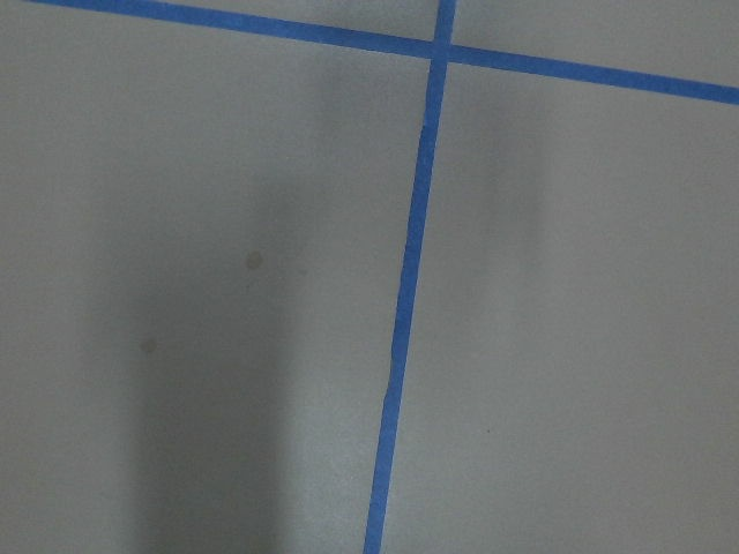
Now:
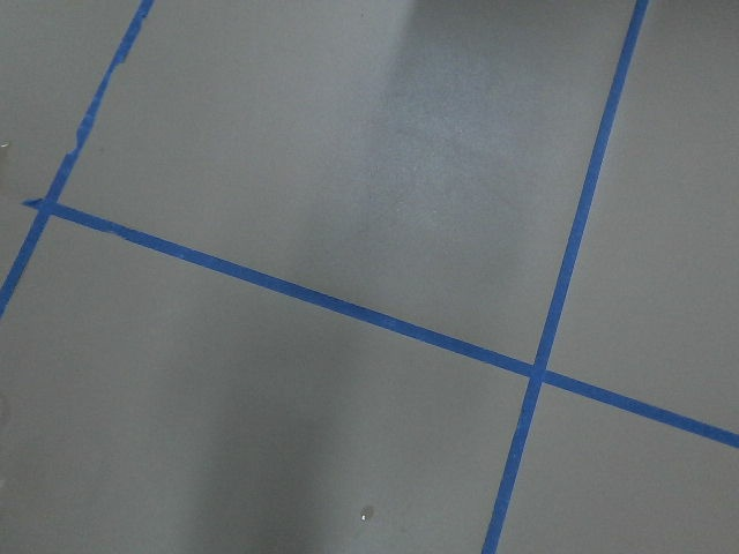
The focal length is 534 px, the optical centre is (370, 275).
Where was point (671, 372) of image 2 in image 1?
[614, 18]
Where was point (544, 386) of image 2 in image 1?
[450, 65]
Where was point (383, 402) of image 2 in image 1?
[248, 123]
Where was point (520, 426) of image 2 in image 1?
[426, 122]
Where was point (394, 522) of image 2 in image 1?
[289, 263]
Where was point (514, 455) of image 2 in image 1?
[424, 159]
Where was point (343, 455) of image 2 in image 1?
[211, 197]
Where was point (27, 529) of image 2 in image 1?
out of view
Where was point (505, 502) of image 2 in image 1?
[420, 217]
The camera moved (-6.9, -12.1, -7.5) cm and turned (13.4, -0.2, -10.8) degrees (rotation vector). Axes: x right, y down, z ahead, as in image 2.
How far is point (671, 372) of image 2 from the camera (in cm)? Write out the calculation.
In image 1: (614, 18)
Lens distortion: small
Corrected for the turn = (614, 18) rotated by (-13.4, 0.2, 10.8) degrees = (629, 203)
Shift in y = 203 - 372 = -169 px
Pixels from centre = 203 - 275 = -72 px
Depth = (focal length * move down - pixels from centre * move ahead) / shift = (534 * (-12.1) - (-72) * (-7.5)) / (-169) = (-6461.4 - 540) / (-169) = -7001.4 / (-169) = 41.4 cm
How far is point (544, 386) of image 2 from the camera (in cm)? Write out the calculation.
In image 1: (450, 65)
Lens distortion: small
Corrected for the turn = (450, 65) rotated by (-13.4, 0.2, 10.8) degrees = (472, 216)
Shift in y = 216 - 386 = -170 px
Pixels from centre = 216 - 275 = -59 px
Depth = (focal length * move down - pixels from centre * move ahead) / shift = (534 * (-12.1) - (-59) * (-7.5)) / (-170) = (-6461.4 - 442.5) / (-170) = -6903.9 / (-170) = 40.6 cm
